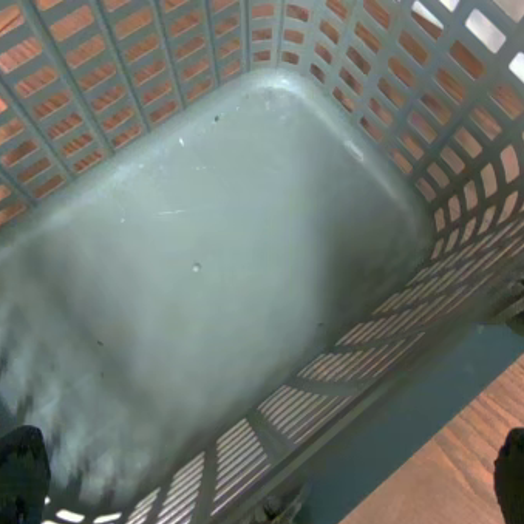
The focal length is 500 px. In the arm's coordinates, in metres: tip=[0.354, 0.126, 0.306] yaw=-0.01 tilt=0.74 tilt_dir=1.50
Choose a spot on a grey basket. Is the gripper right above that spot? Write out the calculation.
Grey basket: pixel (203, 265)
Going straight down, the gripper lands at: (241, 434)
Offset right in the picture ~ -0.034 m
Offset up in the picture ~ 0.129 m
Picture right, in the arm's axes = (cos(yaw), sin(yaw)) = (cos(-0.01), sin(-0.01)) = (1.000, -0.010)
Picture up, in the arm's axes = (-sin(yaw), cos(yaw)) = (0.010, 1.000)
Move = offset right * picture right + offset up * picture up = -0.034 * (1.000, -0.010) + 0.129 * (0.010, 1.000) = (-0.033, 0.129) m
Target = tip + move = (0.354, 0.126) + (-0.033, 0.129) = (0.321, 0.255) m
Distance to move = sqrt((-0.033)**2 + 0.129**2) = 0.133 m
Lined up (within 0.02 m)? 0.133 >= 0.02, so no
